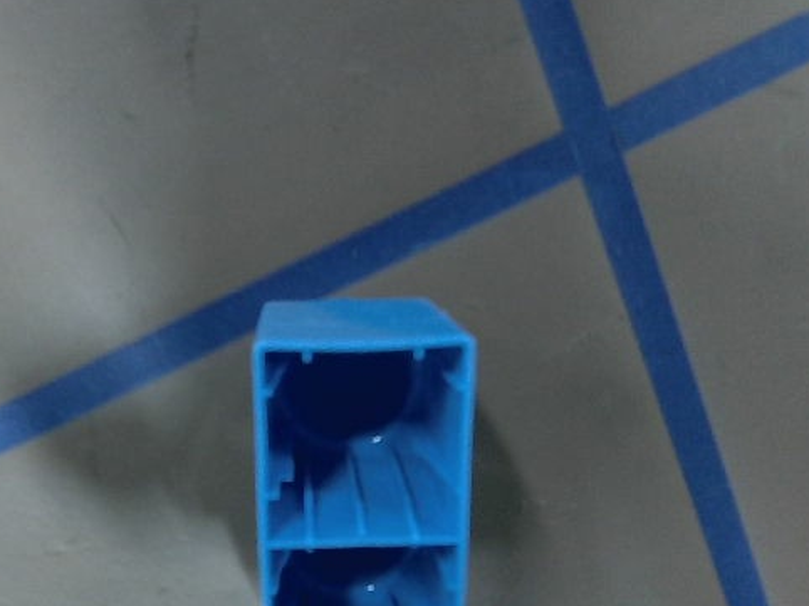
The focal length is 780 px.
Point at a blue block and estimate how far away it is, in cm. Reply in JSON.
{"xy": [365, 383], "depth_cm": 15.7}
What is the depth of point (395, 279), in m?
0.174
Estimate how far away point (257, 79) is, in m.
0.161
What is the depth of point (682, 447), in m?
0.188
